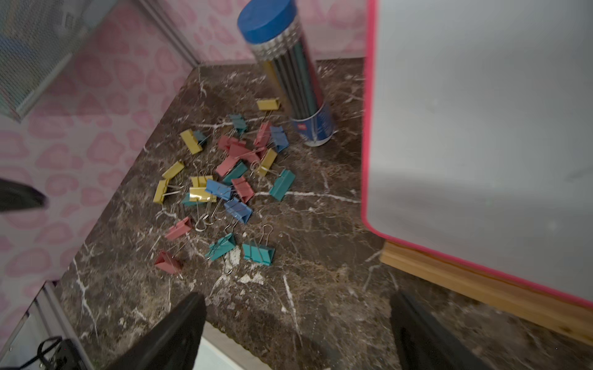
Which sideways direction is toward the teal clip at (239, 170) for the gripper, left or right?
Left.

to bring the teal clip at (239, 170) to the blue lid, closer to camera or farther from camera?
Closer.

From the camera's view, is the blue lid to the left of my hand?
Yes.

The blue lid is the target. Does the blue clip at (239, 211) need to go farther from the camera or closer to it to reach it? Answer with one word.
Closer.

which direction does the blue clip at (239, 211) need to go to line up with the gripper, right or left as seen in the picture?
Right.

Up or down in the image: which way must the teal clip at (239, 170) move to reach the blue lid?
Up.

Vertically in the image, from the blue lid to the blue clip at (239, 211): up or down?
Down.

